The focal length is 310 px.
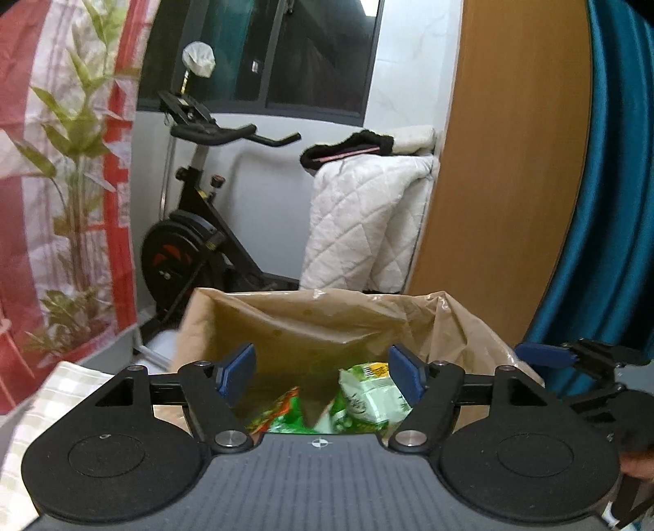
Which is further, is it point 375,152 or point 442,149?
point 375,152

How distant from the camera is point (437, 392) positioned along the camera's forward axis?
3.14 inches

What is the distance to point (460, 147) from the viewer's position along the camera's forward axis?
1.667ft

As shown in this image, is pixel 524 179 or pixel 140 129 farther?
pixel 140 129

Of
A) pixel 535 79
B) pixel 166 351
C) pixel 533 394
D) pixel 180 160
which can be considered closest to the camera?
pixel 533 394

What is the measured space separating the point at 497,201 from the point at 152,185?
145.4cm

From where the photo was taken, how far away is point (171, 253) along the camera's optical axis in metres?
1.164

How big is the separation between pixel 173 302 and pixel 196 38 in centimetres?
145.8

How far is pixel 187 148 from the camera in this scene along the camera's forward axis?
4.539 ft

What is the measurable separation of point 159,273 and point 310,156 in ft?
2.700

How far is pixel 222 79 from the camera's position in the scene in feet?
4.396

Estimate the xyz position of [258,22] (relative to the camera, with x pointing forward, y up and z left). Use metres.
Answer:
(1.187, 1.355, 0.351)

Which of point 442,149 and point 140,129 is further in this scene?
point 140,129

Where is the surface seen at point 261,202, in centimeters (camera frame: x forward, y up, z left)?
(135.1, 33.9, 28.5)

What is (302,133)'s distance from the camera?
46.27 inches

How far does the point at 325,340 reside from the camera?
345 millimetres

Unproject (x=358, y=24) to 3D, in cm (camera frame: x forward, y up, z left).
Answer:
(105.4, 116.4, -15.6)

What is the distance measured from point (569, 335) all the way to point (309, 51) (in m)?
1.504

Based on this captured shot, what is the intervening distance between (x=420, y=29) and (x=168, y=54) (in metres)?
1.270

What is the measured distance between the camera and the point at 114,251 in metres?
0.836

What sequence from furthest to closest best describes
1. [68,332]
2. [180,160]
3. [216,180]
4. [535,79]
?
[180,160] > [216,180] > [68,332] > [535,79]

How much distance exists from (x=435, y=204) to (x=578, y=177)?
339 millimetres

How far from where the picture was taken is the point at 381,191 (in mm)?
723
